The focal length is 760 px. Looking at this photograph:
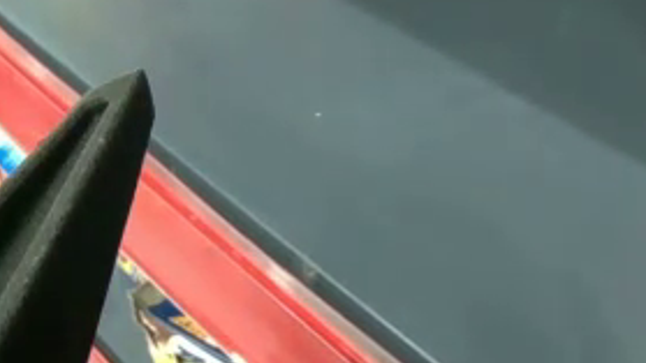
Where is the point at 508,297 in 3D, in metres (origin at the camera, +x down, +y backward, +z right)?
(0.037, -0.244, 0.060)

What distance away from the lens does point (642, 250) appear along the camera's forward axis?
0.253 metres

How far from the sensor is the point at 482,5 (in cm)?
35.7

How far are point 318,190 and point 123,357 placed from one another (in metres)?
0.479

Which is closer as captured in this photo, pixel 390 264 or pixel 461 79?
pixel 390 264

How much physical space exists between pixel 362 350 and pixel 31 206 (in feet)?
0.504

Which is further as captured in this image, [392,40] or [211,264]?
[392,40]

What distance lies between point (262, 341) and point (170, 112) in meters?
0.104

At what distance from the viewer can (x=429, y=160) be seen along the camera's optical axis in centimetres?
28.8

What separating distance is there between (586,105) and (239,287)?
158 mm

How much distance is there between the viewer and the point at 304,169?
0.288 meters

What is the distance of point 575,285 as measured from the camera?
0.806ft

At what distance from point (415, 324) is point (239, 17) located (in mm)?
185

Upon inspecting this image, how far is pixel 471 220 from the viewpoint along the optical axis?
0.266 metres

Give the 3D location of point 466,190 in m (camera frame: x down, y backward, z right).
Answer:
(0.003, -0.277, 0.053)

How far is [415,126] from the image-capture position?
0.301 meters

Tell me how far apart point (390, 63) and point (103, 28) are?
13.6cm

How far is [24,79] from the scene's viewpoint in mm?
341

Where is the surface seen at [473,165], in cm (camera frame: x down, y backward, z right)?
(-0.6, -28.5, 5.8)

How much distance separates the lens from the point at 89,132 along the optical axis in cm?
11.0
